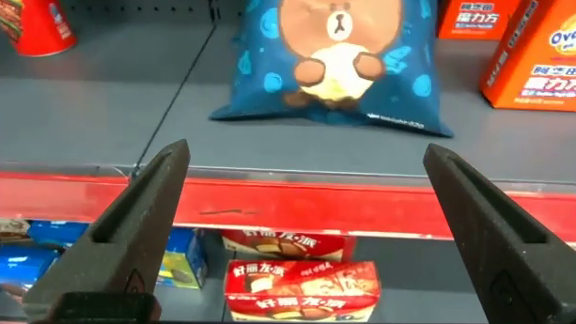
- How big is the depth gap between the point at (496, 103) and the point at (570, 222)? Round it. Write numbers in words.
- Six centimetres.
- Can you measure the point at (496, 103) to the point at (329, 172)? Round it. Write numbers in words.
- Eighteen centimetres.
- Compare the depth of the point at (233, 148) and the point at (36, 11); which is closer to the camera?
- The point at (233, 148).
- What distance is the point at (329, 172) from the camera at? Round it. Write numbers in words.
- Twenty-three centimetres.
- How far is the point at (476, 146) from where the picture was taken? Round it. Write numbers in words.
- Twenty-five centimetres.
